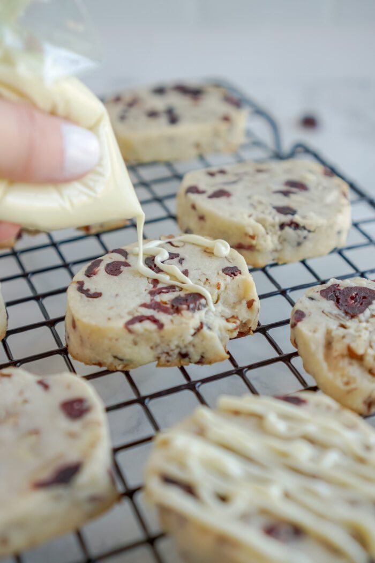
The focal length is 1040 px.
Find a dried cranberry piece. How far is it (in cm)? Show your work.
Location: (59, 476)
Opposite edges: (34, 488), (81, 464)
Size in the image = √((81 − 34)² + (488 − 464)²) = 53 px
Actual size ≈ 1.2 cm
Distance = focal length × actual size ÷ size in the image = 1040 × 1.2 ÷ 53 = 23.5 cm
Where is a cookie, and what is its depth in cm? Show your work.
Location: (159, 309)
Opposite edges: (65, 321), (256, 295)
Size in the image = √((256 − 65)² + (321 − 295)²) = 193 px
Actual size ≈ 5.3 cm
Distance = focal length × actual size ÷ size in the image = 1040 × 5.3 ÷ 193 = 28.6 cm
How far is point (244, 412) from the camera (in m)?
0.253
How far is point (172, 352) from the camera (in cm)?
28.4
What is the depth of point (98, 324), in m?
0.279
